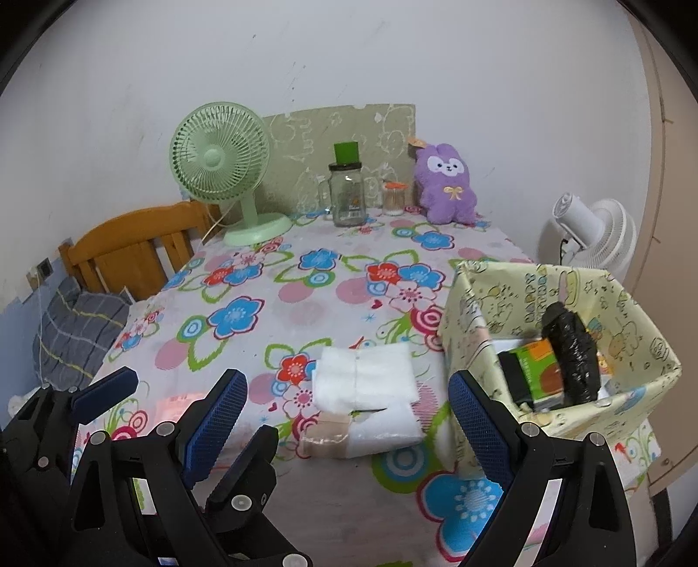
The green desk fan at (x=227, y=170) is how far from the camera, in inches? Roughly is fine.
Around 17 in
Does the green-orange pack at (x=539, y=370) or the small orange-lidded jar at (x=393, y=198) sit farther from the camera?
The small orange-lidded jar
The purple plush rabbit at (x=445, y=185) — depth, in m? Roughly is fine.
Around 0.53 m
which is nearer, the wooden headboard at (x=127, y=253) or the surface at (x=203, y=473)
The surface at (x=203, y=473)
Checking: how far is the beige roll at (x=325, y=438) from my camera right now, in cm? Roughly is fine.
Around 18 cm
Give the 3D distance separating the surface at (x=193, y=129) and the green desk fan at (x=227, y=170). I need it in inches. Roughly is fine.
Around 5 in
